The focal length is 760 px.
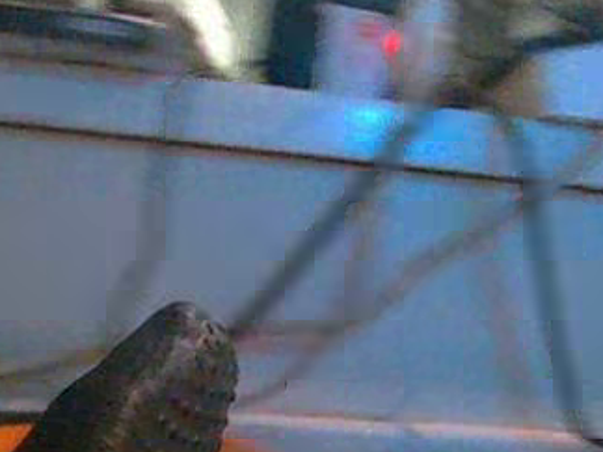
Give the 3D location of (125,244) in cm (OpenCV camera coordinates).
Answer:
(-9.6, 1.1, 43.6)

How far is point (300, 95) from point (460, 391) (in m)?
0.205

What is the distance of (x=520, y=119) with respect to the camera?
41.4cm

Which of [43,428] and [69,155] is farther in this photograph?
[69,155]

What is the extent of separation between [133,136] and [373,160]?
0.430ft

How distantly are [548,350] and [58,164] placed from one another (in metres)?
0.304

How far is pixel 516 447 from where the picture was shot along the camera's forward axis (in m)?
0.454

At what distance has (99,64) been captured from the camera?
0.408 meters

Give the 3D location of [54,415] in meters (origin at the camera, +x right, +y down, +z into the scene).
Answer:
(-0.024, 0.019, 0.076)

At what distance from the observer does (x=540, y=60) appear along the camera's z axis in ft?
1.369

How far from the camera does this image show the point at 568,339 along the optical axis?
445 mm

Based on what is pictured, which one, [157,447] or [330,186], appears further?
[330,186]

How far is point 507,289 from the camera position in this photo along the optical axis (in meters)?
0.439

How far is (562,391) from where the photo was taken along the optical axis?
45.4 centimetres

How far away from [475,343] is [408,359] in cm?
4.3

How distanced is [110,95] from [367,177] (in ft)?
0.470

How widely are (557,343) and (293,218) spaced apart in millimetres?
180

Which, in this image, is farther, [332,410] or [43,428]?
[332,410]

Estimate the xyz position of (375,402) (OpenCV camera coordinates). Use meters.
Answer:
(0.046, 0.110, 0.460)

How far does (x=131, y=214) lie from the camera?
433 millimetres

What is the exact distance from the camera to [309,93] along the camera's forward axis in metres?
0.423
